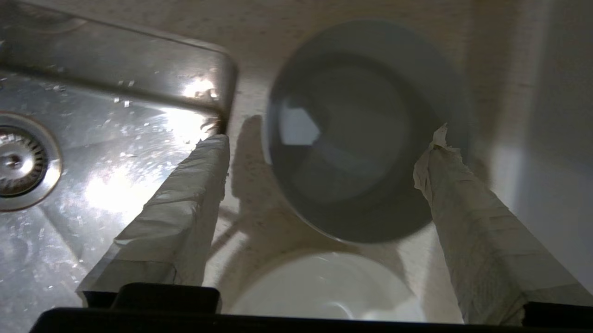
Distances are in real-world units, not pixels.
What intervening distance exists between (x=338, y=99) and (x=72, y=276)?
1.252 ft

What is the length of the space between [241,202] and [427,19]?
196 millimetres

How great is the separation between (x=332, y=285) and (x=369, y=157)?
9.6 cm

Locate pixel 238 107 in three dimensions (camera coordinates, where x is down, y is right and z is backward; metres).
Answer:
(-0.041, -0.040, -0.202)

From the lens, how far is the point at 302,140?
21.5 cm

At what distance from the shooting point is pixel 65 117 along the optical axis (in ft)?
1.15

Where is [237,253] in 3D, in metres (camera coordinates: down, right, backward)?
(0.059, -0.041, -0.204)

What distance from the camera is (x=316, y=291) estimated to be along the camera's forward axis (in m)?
0.21

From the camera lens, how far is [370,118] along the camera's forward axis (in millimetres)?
216

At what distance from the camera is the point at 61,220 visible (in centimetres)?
35.6

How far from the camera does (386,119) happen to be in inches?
8.52

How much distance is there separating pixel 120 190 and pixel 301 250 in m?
0.27

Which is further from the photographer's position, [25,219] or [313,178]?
[25,219]

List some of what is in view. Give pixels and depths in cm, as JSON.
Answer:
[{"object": "white bowl", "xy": [324, 286], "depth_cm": 21.5}, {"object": "counter", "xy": [249, 92], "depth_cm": 20.3}, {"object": "sink", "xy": [93, 138], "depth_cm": 36.0}, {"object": "dark-looking bowl", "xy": [362, 138], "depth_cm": 21.7}]

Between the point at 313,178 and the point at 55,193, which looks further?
the point at 55,193

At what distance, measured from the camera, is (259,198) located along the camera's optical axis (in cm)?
20.6

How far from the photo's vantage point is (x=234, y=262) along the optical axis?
0.20 metres
